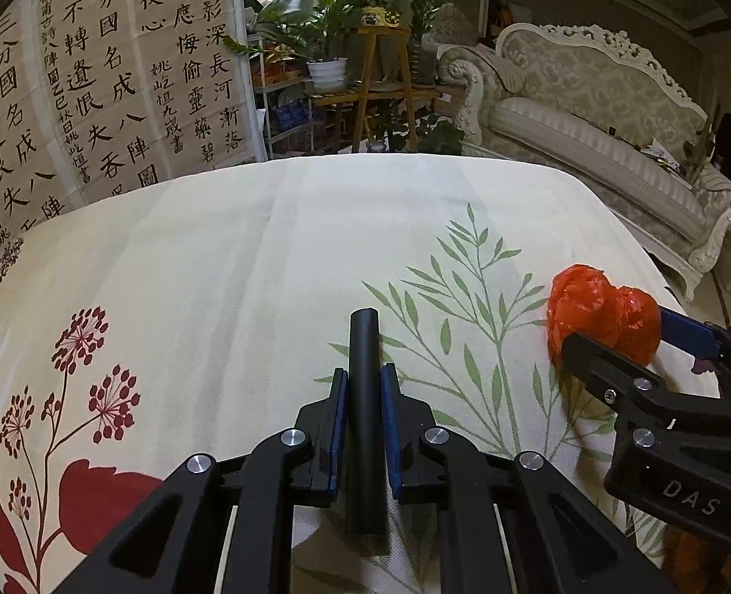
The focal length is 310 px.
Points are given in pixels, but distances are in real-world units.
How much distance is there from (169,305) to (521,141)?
1.578 m

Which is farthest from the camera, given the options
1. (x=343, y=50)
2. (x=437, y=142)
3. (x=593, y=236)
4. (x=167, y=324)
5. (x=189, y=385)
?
(x=437, y=142)

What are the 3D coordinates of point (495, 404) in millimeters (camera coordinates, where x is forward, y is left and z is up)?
(120, -57, -47)

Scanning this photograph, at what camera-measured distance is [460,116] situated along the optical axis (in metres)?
1.345

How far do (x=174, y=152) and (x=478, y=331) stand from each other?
0.964 m

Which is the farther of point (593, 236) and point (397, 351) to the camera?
point (593, 236)

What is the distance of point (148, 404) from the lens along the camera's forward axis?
114 millimetres

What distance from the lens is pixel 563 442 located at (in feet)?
0.344

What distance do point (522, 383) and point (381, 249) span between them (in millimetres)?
109

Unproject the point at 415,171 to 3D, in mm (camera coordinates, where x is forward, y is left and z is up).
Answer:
(251, -44, 109)

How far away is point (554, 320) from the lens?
0.416ft

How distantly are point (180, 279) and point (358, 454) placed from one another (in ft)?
0.482

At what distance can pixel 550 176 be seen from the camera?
0.267 m

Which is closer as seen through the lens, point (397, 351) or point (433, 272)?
point (397, 351)

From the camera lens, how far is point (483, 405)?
0.394 ft

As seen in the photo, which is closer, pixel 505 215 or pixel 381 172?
pixel 505 215

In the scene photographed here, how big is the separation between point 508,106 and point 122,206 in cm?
155.9

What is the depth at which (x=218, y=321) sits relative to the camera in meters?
0.147

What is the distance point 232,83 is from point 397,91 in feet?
2.068

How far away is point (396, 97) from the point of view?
3.432 ft

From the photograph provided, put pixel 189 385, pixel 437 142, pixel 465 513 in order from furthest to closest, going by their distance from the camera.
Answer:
pixel 437 142
pixel 189 385
pixel 465 513

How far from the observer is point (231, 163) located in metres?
0.909

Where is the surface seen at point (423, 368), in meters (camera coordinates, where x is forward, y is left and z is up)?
(0.132, -0.026, -0.032)
